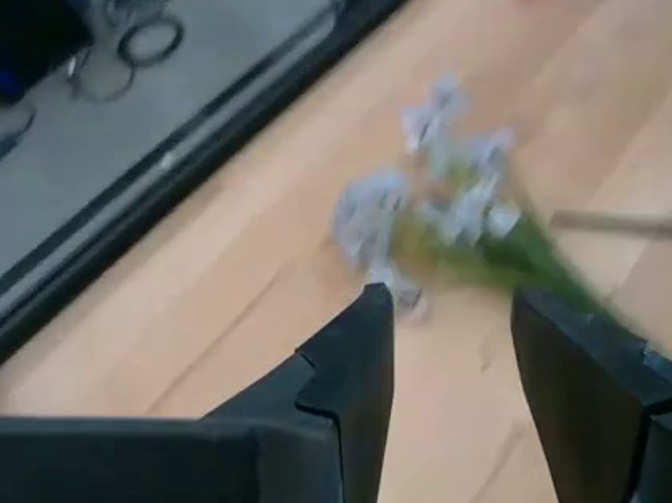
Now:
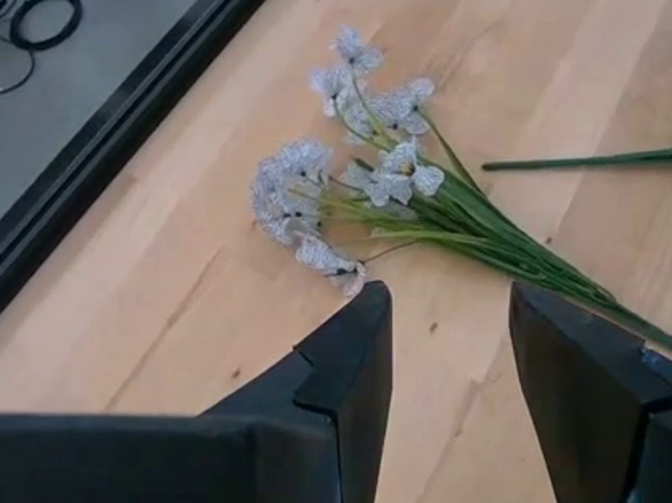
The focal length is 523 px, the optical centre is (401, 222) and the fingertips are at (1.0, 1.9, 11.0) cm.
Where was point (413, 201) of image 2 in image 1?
[483, 240]
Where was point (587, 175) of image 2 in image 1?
[656, 240]
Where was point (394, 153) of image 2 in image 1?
[471, 193]
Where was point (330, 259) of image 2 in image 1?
[395, 283]
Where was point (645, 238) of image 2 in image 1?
out of view
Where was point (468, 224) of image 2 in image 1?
[534, 268]
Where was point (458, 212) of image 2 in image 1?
[525, 255]
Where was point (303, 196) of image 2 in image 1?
[378, 222]
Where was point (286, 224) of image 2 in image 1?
[359, 245]
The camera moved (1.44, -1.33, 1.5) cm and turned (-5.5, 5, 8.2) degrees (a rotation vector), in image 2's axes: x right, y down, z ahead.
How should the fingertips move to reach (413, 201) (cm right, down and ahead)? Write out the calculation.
Match in image 1: (483, 240)
Lens distortion: small
Without the rotation = (483, 240) rotated by (5.5, -5, -8.2) degrees = (435, 181)
Parallax in x = 435 - 413 = 22 px
Pixels from centre = 435 - 401 = 34 px
Depth = (focal length × move right - pixels from centre × move ahead) / parallax = (523 × 1.44 - 34 × 1.5) / 22 = (753.12 - 51) / 22 = 702.12 / 22 = 31.9 cm
Right of the camera = (x - centre x) × depth / focal length = (413 - 401) × 31.9 / 523 = 0.7 cm
Down from the camera = (y - centre y) × depth / focal length = (201 - 222) × 31.9 / 523 = -1.3 cm
Offset = (right, down, depth) - fingertips = (0.7, -1.3, 31.9) - (1.0, 1.9, 11.0) = (-0.3, -3.2, 20.9) cm
Between the fingers? no
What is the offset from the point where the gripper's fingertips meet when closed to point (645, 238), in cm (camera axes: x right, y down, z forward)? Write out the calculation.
Match in image 1: out of view, so can't triangulate
Depth ≈ 30.4 cm
Right of the camera = (x - centre x) × depth / focal length = (645 - 401) × 30.4 / 523 = 14.2 cm
Down from the camera = (y - centre y) × depth / focal length = (238 - 222) × 30.4 / 523 = 0.9 cm
Offset = (right, down, depth) - fingertips = (14.2, 0.9, 30.4) - (1.0, 1.9, 11.0) = (13.2, -1.0, 19.4) cm
Between the fingers? no
